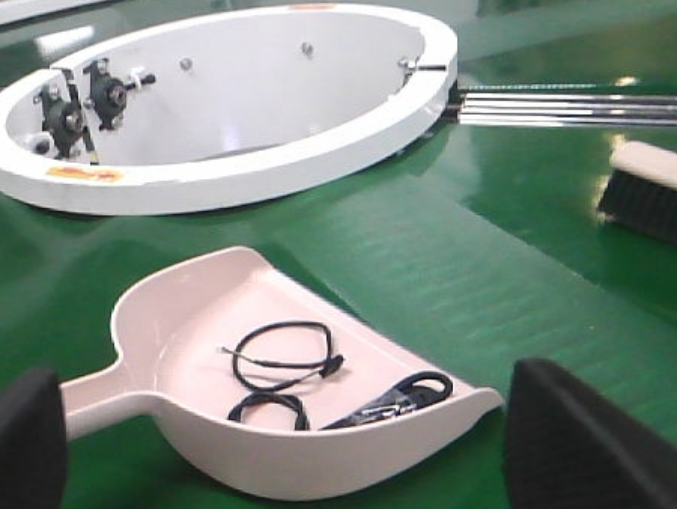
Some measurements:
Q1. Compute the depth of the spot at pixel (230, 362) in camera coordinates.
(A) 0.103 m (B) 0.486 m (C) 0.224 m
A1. (B) 0.486 m

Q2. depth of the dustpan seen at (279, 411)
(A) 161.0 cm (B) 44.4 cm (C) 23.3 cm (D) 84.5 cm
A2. (B) 44.4 cm

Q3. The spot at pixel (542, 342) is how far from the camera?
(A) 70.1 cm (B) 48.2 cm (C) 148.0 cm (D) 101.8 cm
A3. (B) 48.2 cm

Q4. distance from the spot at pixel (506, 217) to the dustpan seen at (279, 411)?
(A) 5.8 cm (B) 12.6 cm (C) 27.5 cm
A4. (C) 27.5 cm

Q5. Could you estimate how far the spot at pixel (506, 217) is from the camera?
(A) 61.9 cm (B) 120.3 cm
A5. (A) 61.9 cm

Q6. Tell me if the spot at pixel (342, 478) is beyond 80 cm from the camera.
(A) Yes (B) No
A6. (B) No

